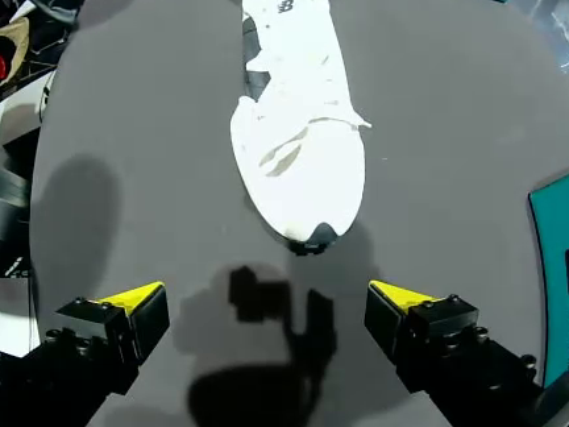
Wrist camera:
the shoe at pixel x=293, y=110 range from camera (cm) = 18.8
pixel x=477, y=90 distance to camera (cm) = 28.0
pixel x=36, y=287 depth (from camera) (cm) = 22.3
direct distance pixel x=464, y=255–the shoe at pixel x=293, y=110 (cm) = 21.7
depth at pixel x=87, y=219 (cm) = 24.3
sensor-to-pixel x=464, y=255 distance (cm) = 23.8
